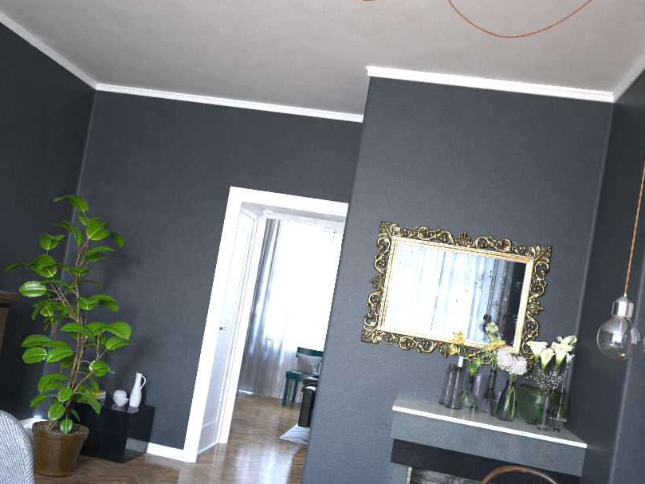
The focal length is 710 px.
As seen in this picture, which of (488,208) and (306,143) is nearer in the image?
(488,208)

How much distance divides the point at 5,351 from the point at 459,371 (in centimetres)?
345

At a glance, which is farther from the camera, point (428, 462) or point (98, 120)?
point (98, 120)

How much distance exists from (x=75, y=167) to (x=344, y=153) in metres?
2.29

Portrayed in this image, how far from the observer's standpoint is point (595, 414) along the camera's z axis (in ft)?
11.7

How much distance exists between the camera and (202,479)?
519cm

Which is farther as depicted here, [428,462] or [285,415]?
[285,415]

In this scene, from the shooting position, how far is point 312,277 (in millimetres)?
10275

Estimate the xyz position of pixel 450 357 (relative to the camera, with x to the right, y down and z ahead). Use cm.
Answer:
(79, 71, 436)

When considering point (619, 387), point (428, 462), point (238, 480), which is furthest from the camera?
point (238, 480)

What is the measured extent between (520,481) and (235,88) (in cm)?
355

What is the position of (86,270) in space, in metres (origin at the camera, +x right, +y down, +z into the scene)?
(-1.63, 0.20, 4.81)

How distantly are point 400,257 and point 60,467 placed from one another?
266 centimetres

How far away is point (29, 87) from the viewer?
5.18 meters

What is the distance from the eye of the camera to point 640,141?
3.63 m

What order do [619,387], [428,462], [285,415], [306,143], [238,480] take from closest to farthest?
[619,387] < [428,462] < [238,480] < [306,143] < [285,415]

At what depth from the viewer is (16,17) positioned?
4789 mm

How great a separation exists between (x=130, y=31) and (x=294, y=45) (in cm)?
113

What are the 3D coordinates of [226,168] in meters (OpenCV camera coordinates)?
(-0.80, -0.61, 5.90)

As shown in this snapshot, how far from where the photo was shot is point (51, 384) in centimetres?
465

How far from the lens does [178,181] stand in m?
5.95

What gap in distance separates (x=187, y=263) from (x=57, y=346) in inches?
58.0

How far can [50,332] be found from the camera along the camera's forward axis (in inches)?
234
